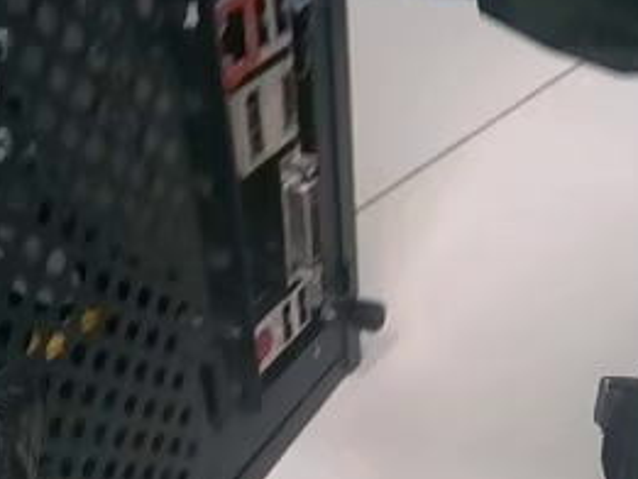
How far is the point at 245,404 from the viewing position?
25.1cm

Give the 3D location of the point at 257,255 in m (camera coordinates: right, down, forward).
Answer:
(-0.016, 0.004, 0.241)

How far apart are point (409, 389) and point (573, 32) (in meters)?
0.156

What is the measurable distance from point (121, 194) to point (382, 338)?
155 millimetres

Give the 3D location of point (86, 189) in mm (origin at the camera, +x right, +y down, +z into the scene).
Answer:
(-43, -9, 177)

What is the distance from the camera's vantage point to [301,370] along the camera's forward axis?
0.278 m

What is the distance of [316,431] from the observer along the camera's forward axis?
0.946 ft

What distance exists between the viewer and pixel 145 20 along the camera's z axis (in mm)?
183

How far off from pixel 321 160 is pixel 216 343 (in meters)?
0.060

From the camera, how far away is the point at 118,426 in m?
0.199

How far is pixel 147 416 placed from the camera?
210mm

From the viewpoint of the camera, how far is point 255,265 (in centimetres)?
24.0

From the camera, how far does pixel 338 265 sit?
0.284m

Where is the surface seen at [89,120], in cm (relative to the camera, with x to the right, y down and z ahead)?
(-4.2, -2.1, 17.3)

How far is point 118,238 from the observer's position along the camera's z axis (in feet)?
0.617

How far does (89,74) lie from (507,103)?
1.010 ft
